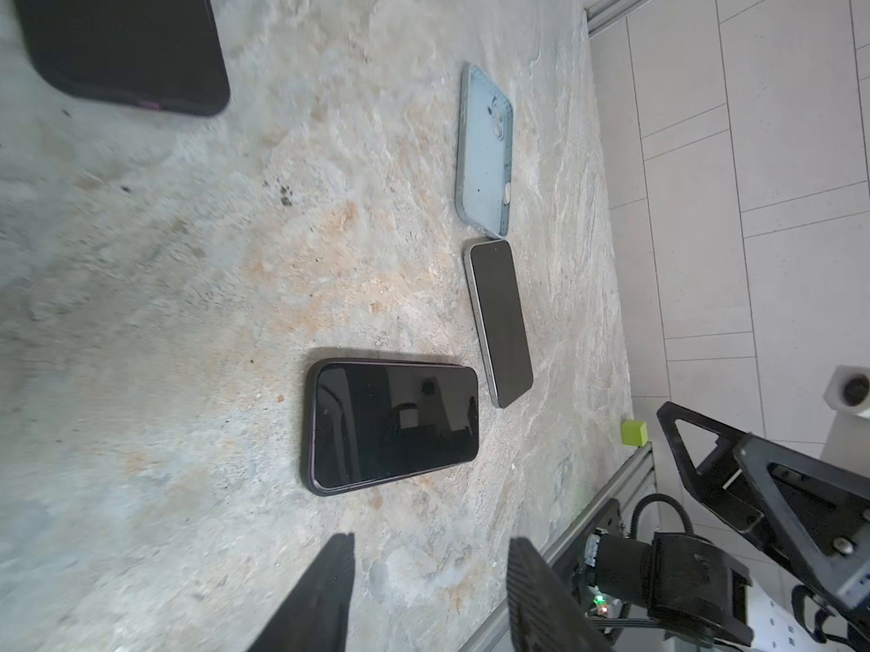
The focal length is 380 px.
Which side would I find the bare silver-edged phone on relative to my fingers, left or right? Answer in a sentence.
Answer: Compared with the jaws, the bare silver-edged phone is off to the right.
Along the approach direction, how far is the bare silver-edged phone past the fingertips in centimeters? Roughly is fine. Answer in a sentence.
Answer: The forward distance from the fingertips along the approach axis to the bare silver-edged phone is 27 centimeters.
